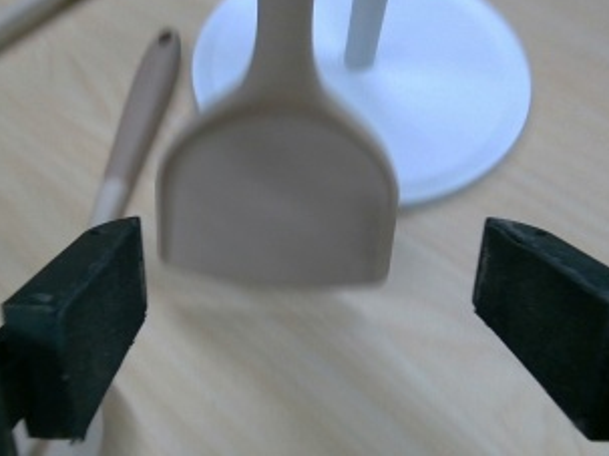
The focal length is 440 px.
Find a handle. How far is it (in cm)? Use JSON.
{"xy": [147, 101], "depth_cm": 25.7}
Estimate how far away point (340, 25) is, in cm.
28.9
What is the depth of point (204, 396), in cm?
19.7
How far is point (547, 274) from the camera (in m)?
0.07
